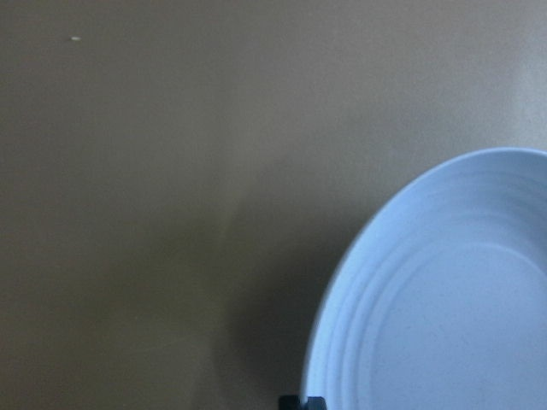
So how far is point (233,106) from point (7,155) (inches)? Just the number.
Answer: 4.3
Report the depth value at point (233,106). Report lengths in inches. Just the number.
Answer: 8.2
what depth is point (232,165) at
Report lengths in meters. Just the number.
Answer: 0.208
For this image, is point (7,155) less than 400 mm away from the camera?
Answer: Yes.
